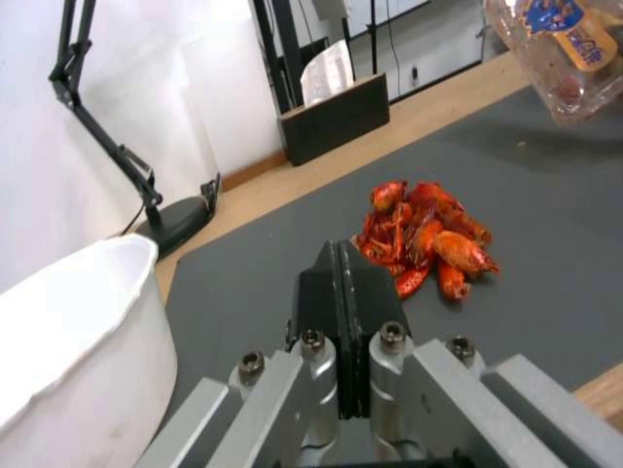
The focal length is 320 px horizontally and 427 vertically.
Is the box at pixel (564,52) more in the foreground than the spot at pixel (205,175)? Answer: yes
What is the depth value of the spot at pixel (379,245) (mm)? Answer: 313
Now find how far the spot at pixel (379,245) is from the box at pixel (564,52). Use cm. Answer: 26.8
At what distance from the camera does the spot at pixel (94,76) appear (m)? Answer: 0.628
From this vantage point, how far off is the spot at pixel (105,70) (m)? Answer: 0.629
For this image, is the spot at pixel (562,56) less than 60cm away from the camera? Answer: yes
